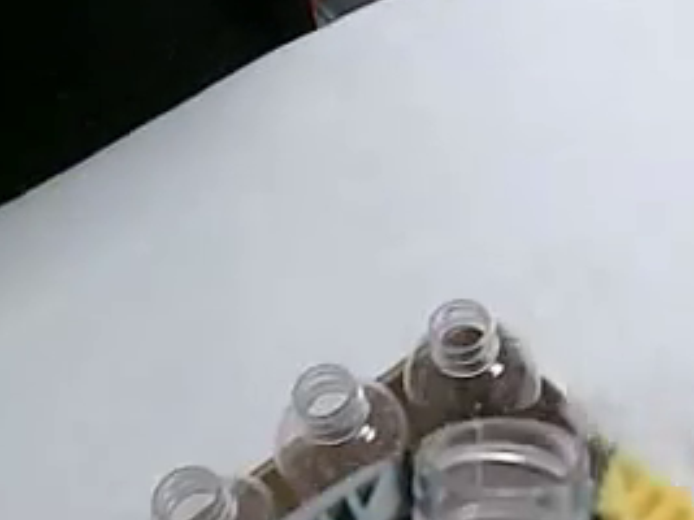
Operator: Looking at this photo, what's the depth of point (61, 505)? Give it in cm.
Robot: Its depth is about 46.8 cm.
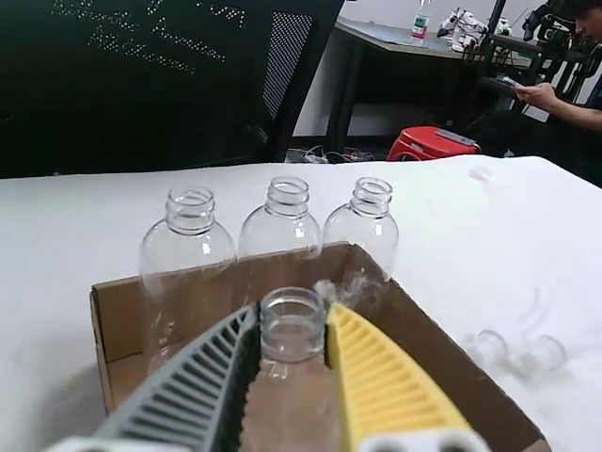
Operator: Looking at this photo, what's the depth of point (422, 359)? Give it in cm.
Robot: Its depth is about 25.1 cm.
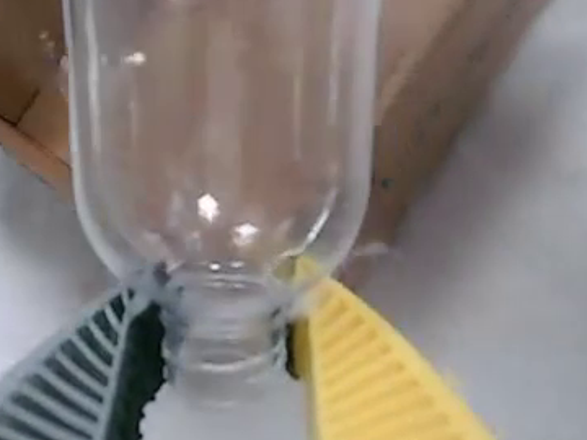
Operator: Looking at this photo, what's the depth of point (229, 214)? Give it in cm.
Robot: Its depth is about 11.8 cm.
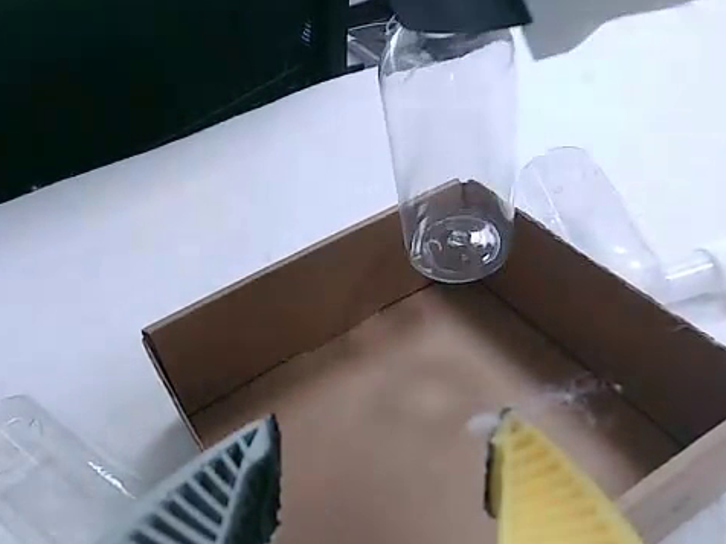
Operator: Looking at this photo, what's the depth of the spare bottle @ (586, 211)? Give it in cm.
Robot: Its depth is about 38.0 cm.
